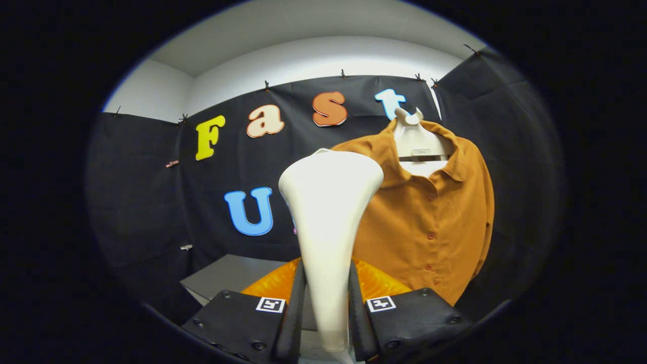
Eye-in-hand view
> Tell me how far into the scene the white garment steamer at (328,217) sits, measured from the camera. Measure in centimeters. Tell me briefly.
The white garment steamer at (328,217) is at a depth of 11.9 cm.
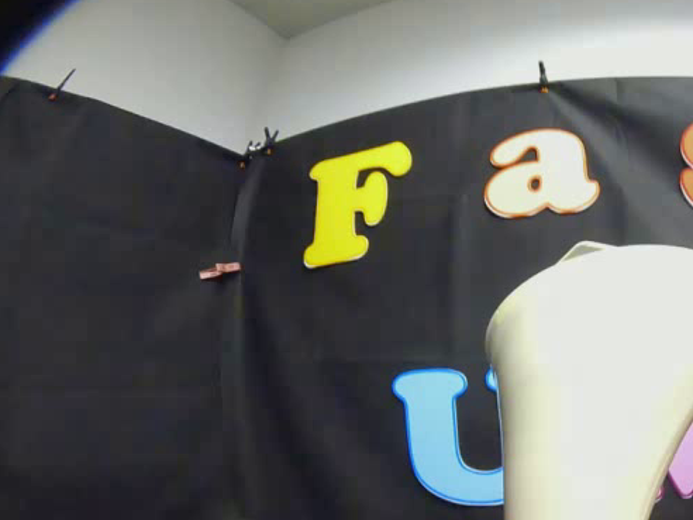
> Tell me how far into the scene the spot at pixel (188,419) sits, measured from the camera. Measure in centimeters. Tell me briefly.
The spot at pixel (188,419) is at a depth of 104.8 cm.
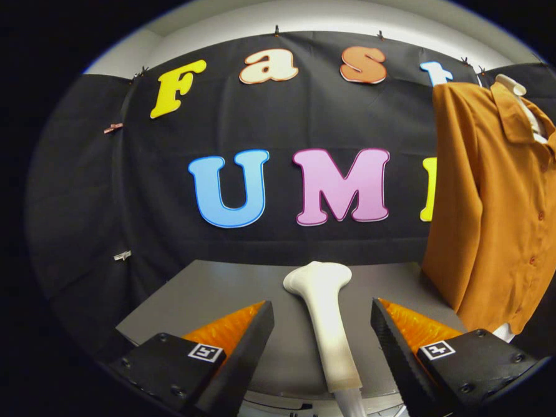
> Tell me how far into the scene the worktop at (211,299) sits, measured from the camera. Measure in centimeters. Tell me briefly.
The worktop at (211,299) is at a depth of 32.8 cm.
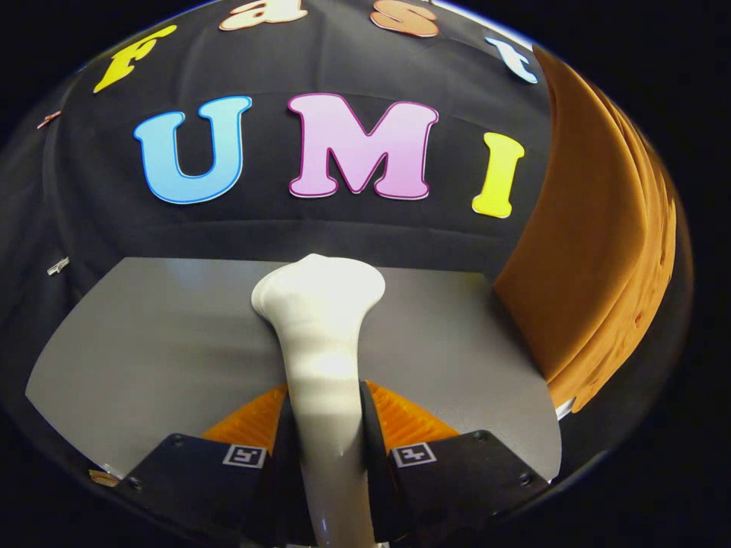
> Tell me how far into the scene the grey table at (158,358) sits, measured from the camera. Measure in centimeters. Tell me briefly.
The grey table at (158,358) is at a depth of 14.5 cm.
